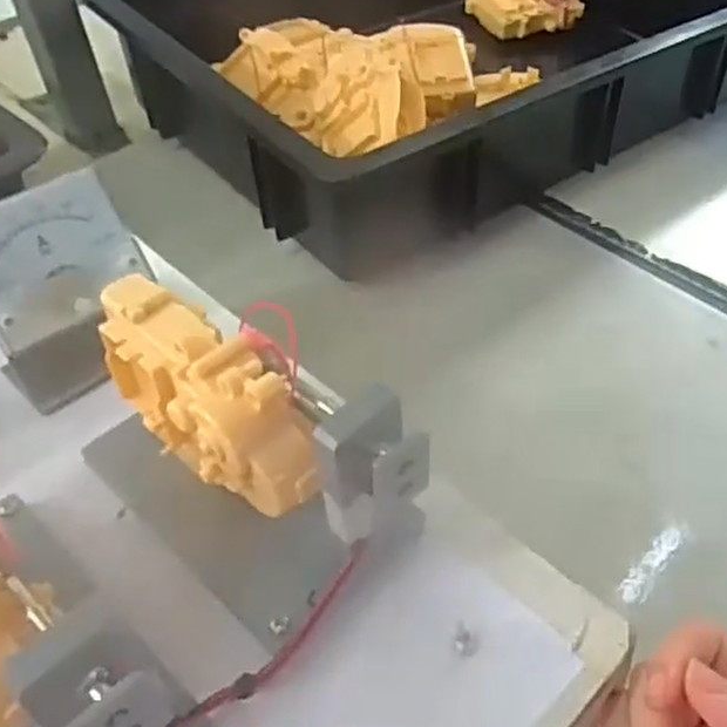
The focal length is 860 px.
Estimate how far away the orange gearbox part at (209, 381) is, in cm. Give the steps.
Edges: (102, 289), (312, 497)
Real size ≈ 9.8 cm
Size in the image = √((312 − 102)² + (497 − 289)²) = 296 px
Distance from the camera = focal length × real size / size in the image = 860 × 9.8 / 296 = 28.5 cm
